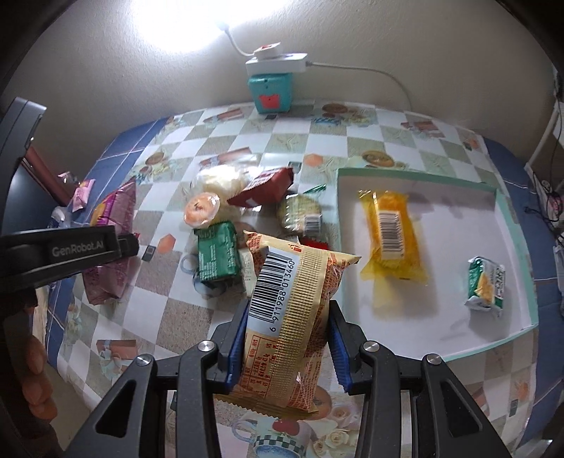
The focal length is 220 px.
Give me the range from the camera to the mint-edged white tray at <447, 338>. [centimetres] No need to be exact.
Close to 17 centimetres.

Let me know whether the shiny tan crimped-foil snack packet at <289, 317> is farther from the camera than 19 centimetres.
No.

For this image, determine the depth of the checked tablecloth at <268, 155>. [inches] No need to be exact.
About 13 inches.

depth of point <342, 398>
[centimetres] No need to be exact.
It's roughly 17 centimetres from the lens.

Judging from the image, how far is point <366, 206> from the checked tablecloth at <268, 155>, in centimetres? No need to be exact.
I'd say 18 centimetres.

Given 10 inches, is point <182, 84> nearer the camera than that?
No.

